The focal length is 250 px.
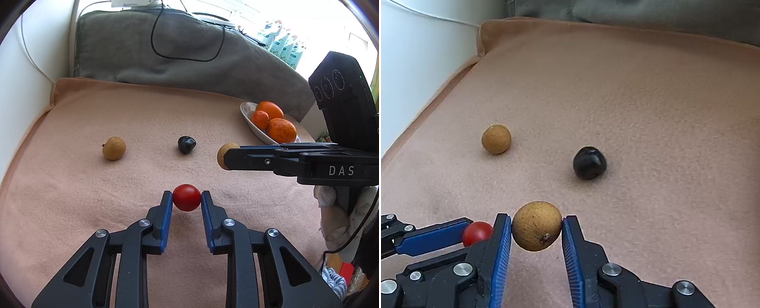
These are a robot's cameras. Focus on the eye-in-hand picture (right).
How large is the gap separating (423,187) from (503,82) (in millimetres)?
164

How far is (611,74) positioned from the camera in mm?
248

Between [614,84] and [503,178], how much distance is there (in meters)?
0.139

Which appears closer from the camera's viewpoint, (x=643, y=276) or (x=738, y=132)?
(x=643, y=276)

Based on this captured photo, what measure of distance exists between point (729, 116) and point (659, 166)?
8.0 cm

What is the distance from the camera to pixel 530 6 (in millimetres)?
337

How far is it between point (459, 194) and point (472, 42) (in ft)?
0.891

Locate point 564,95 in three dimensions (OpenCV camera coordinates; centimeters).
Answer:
(-0.6, -6.0, 25.1)

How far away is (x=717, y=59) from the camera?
0.697 ft

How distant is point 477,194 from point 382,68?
0.234 metres

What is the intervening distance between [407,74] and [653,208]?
1.146 ft

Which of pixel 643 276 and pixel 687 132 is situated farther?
pixel 687 132

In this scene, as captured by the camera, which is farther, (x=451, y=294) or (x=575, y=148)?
(x=575, y=148)

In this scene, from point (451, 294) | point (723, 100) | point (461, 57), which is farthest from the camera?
point (461, 57)

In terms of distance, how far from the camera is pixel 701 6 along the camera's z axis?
0.188 m

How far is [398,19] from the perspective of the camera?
244mm

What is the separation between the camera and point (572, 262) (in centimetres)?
8.9

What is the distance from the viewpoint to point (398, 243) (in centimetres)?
13.3

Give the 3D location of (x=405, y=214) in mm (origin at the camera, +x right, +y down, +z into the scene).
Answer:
(-172, 65, 216)

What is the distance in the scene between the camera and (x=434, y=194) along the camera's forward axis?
22.2 centimetres

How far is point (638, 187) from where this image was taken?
0.560 ft

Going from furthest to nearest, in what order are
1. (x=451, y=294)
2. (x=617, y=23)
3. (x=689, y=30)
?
(x=617, y=23) → (x=689, y=30) → (x=451, y=294)

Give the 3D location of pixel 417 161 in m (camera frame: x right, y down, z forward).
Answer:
(-0.186, 0.009, 0.264)
